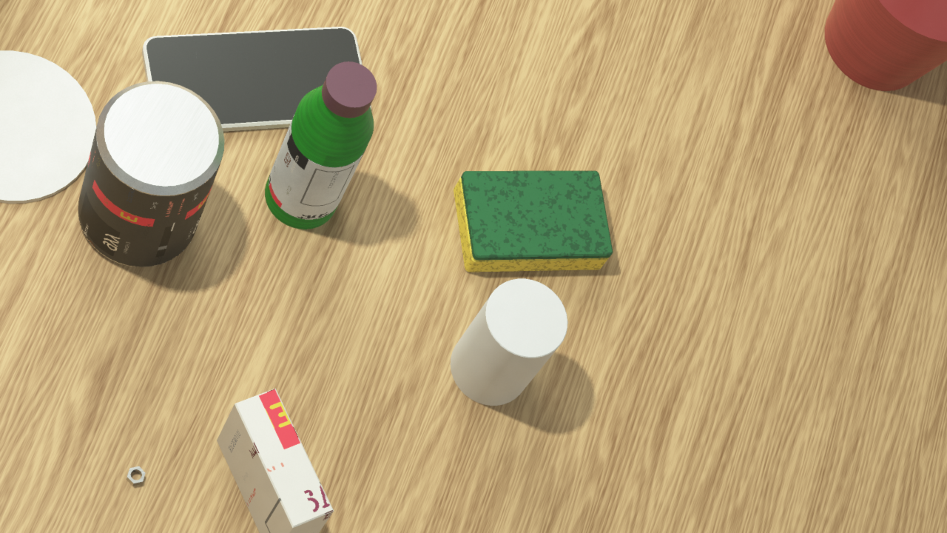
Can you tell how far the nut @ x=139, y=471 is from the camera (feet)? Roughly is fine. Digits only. 4
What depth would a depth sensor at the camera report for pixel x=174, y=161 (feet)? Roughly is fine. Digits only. 4
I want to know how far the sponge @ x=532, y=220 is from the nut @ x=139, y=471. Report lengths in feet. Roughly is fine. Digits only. 1
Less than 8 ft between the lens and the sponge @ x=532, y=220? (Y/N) Y
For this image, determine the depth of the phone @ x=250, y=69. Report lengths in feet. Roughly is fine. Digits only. 5
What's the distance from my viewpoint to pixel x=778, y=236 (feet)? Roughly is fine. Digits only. 5
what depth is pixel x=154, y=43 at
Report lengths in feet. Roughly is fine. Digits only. 4
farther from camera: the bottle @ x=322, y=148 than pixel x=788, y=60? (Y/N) N
